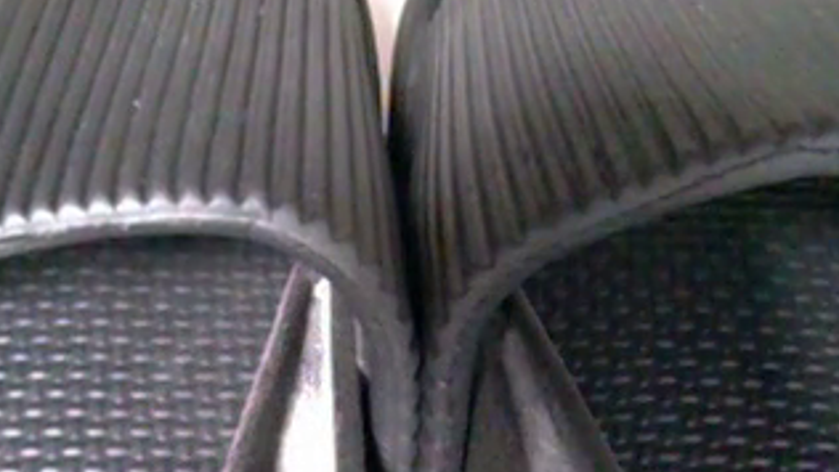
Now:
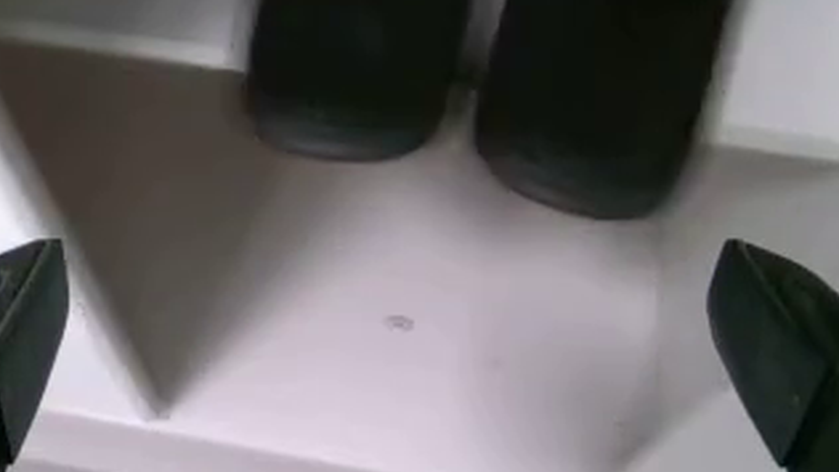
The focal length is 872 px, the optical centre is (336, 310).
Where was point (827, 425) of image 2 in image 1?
on the gripper
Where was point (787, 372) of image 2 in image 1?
on the gripper
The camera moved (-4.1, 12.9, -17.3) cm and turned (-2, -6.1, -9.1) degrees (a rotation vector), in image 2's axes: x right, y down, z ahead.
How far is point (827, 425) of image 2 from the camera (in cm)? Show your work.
In image 1: it moves with the camera, so can't triangulate
Depth by eye ≈ 9.8 cm
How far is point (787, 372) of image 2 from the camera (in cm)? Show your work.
In image 1: it moves with the camera, so can't triangulate
Depth by eye ≈ 10.5 cm
